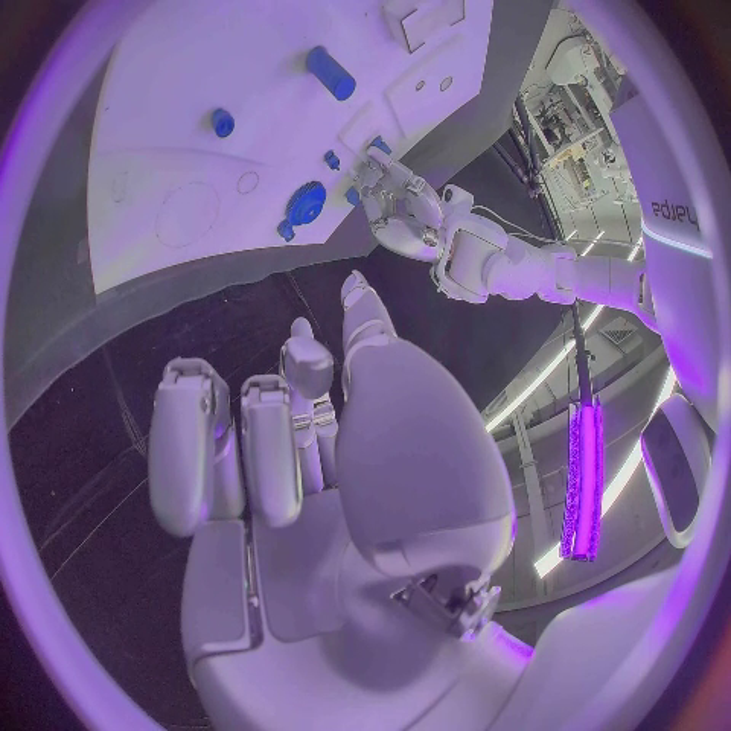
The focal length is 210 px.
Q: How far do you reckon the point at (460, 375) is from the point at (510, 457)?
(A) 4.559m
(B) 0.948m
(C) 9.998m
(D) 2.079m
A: D
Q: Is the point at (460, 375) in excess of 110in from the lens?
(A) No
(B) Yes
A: A
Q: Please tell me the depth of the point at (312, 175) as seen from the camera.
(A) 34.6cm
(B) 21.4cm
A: B
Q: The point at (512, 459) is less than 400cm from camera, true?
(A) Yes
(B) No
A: A
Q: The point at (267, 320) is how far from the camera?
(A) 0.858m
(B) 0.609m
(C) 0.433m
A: A
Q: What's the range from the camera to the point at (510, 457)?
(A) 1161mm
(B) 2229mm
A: B
